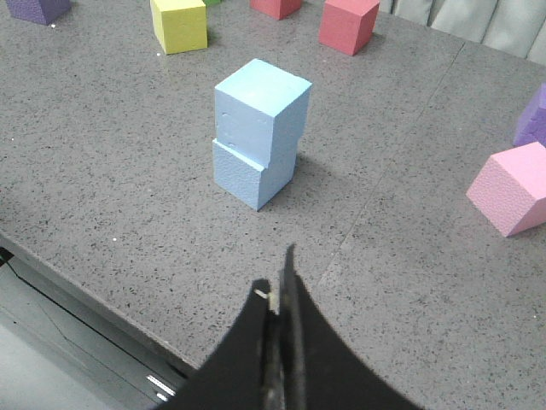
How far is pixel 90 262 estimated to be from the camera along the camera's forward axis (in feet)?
1.203

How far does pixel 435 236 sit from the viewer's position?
1.360 ft

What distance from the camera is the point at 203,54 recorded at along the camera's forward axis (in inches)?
23.19

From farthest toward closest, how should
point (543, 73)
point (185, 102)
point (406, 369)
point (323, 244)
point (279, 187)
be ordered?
point (543, 73) > point (185, 102) > point (279, 187) > point (323, 244) > point (406, 369)

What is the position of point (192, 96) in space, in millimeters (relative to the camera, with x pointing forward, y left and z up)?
(527, 98, 123)

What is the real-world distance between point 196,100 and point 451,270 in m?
0.346

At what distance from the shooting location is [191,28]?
56.7 centimetres

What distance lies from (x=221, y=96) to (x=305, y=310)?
28.3 cm

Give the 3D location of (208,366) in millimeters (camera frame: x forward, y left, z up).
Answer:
(74, 11, -30)

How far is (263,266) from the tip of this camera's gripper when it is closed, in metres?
0.264

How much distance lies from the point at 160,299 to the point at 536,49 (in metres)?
0.645

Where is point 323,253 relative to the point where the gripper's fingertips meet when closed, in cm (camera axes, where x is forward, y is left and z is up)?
(27.5, -4.7, -2.2)

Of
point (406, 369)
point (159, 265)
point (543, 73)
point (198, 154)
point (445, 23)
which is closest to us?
point (406, 369)

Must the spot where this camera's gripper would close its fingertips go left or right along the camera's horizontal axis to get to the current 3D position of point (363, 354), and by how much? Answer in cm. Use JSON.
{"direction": "right", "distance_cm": 7.0}

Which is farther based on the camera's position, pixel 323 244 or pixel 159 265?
pixel 323 244

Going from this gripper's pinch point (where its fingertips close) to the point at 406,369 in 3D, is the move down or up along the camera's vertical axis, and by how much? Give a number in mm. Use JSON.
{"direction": "down", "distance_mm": 103}

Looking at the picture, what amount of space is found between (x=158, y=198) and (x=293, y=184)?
139mm

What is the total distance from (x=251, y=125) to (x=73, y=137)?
0.755 ft

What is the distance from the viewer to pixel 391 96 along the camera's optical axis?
1.833ft

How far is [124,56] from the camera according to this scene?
57.0 centimetres

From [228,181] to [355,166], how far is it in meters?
0.147

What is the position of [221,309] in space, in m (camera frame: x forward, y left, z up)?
(0.348, 0.041, -0.095)

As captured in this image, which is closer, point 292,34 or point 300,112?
point 300,112

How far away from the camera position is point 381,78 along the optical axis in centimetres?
58.5

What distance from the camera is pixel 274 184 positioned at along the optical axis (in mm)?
412

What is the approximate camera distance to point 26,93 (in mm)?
507

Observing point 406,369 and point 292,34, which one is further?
point 292,34
